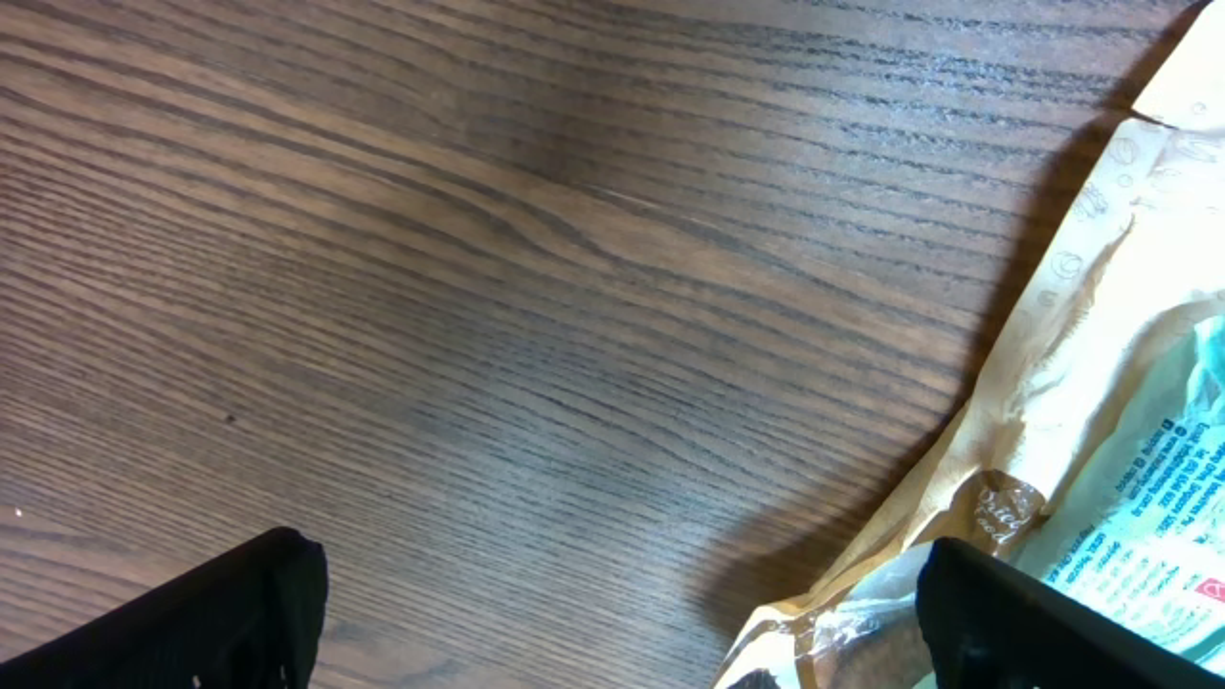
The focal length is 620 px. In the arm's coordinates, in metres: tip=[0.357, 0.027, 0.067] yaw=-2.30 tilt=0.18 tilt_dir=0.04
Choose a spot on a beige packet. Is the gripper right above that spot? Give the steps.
Beige packet: at (1130, 276)
Where the gripper would land: (647, 385)
Error right in the image ~ 0.100 m
Error up in the image ~ 0.036 m
Image right, in the arm's axes = (cos(yaw), sin(yaw)) = (cos(-2.30), sin(-2.30)) = (-0.666, -0.746)
Image up, in the arm's axes = (-sin(yaw), cos(yaw)) = (0.746, -0.666)
Move = error right * image right + error up * image up = 0.100 * (-0.666, -0.746) + 0.036 * (0.746, -0.666) = (-0.040, -0.099) m
Goal = tip + move = (0.357, 0.027) + (-0.040, -0.099) = (0.317, -0.072) m
Distance to move = sqrt((-0.040)**2 + (-0.099)**2) = 0.107 m
Lined up (within 0.02 m)? 0.107 >= 0.02, so no
